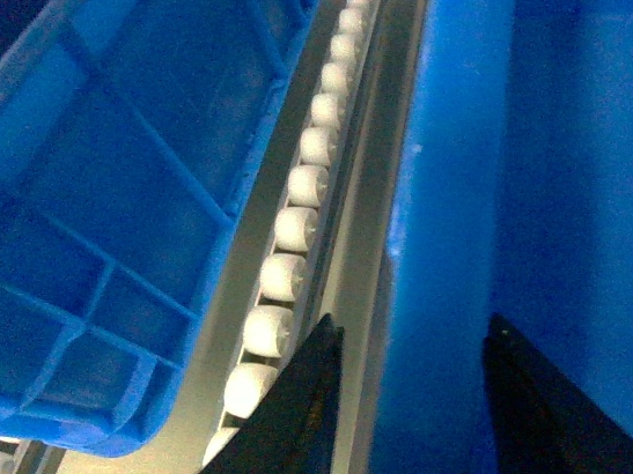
- Up or down in image to aim the jaws at the white roller located at (251, 379): Down.
- camera-to-white roller located at (251, 379) distance: 26.7 centimeters.
- lateral correction for the white roller located at (251, 379): Left.
